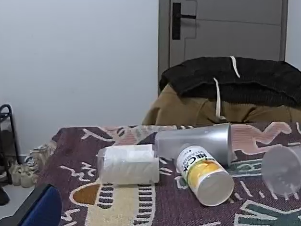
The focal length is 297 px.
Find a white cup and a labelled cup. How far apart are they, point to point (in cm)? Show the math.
White cup: at (129, 163), depth ≈ 48.0 cm
Labelled cup: at (205, 173), depth ≈ 43.8 cm
Difference across the image ≈ 12.2 cm
Depth difference = 48.0 - 43.8 = 4.2 cm
Straight-line distance = √(difference across the image² + depth difference²) = √(12.2² + 4.2²) = 12.9 cm
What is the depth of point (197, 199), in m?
0.465
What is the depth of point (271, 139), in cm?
69.4
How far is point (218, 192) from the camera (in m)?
0.444
